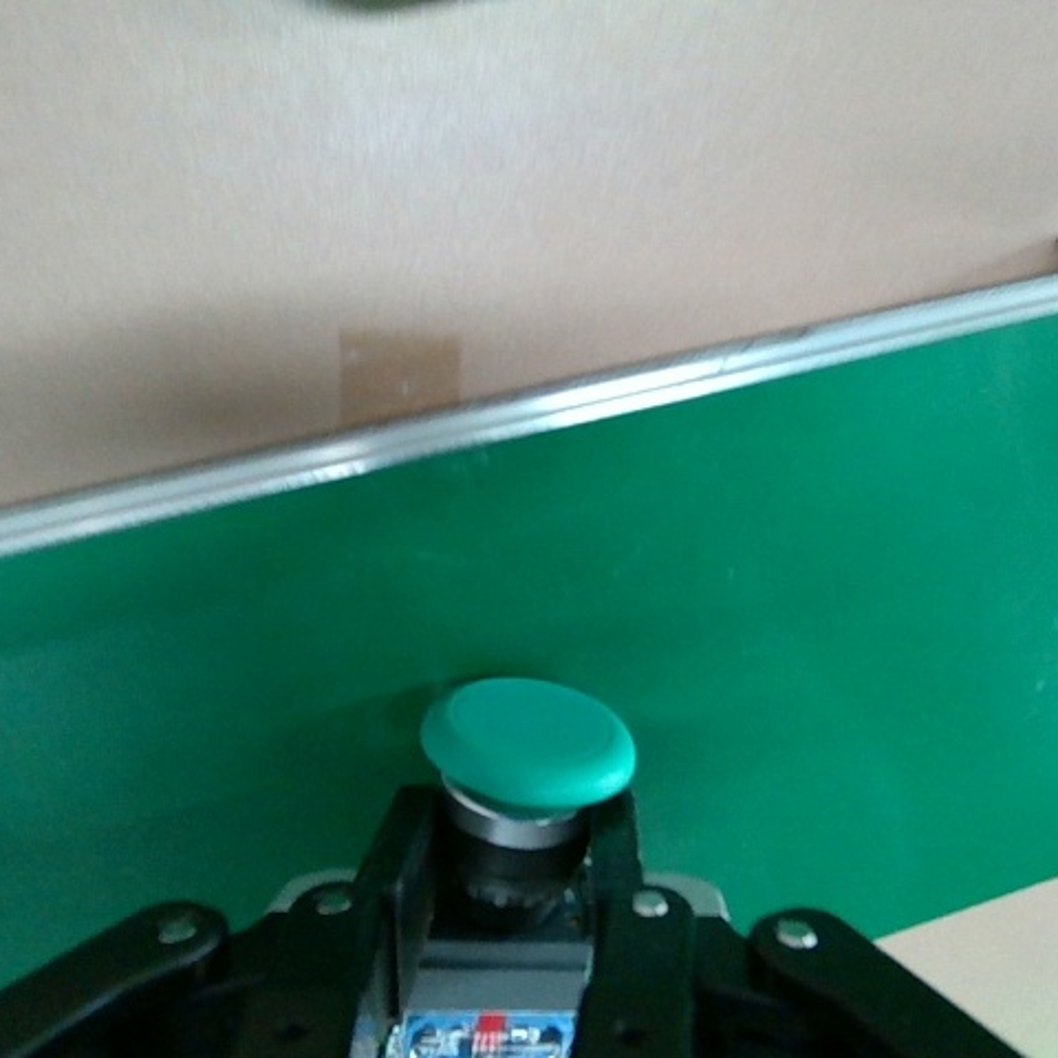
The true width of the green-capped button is 37 millimeters.
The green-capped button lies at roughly 149 millimeters from the camera.
